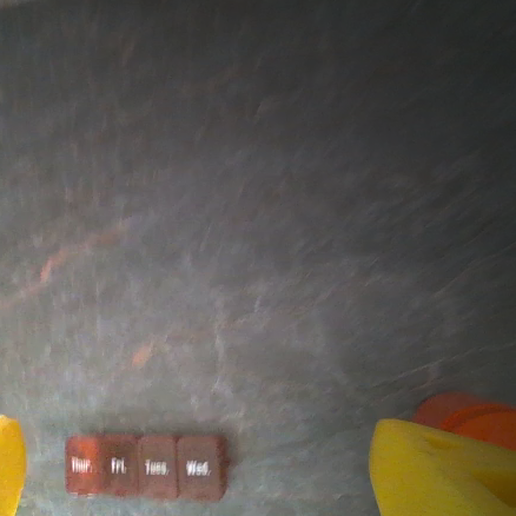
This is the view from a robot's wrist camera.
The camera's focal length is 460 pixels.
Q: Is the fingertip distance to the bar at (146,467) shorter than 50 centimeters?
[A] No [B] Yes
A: B
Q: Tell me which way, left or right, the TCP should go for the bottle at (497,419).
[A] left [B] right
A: B
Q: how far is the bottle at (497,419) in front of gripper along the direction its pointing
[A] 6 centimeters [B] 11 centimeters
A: A
